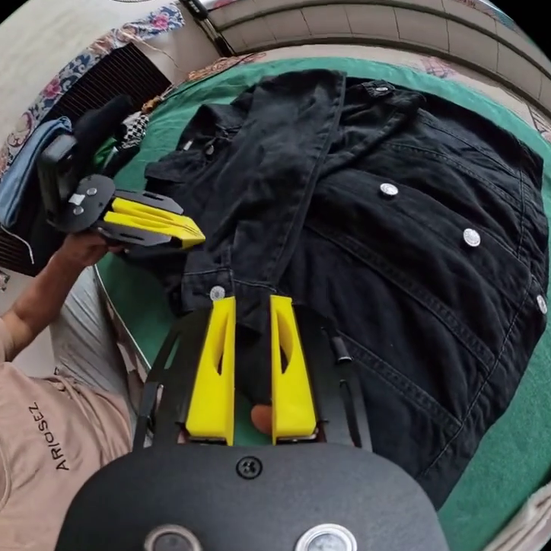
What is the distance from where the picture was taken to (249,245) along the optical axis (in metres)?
0.27

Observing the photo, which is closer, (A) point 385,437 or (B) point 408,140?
(A) point 385,437

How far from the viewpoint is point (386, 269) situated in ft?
0.68

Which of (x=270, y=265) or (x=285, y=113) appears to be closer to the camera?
(x=270, y=265)

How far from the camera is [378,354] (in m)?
0.18

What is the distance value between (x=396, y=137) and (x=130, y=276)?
50.9cm

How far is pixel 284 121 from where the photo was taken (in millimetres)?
326

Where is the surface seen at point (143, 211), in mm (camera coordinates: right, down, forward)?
(-141, -74, 202)

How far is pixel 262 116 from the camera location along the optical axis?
0.36 meters

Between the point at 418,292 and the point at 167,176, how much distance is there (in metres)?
0.48

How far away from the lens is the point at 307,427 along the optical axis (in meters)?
0.06

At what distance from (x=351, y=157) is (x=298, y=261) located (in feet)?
0.55

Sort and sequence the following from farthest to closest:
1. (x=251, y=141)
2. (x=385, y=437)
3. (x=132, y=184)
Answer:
1. (x=132, y=184)
2. (x=251, y=141)
3. (x=385, y=437)

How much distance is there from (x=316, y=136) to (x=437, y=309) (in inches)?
10.81

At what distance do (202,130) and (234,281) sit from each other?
0.40 m

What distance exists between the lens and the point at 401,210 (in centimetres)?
21.4

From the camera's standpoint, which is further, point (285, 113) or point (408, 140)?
point (285, 113)

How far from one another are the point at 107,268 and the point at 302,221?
1.460ft

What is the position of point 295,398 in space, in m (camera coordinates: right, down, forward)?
(0.008, 0.041, 0.065)

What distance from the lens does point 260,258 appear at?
0.833ft

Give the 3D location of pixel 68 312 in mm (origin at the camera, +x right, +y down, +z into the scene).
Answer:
(-488, 70, 350)

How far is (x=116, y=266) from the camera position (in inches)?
15.18

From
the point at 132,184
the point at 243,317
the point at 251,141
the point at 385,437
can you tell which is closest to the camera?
the point at 385,437
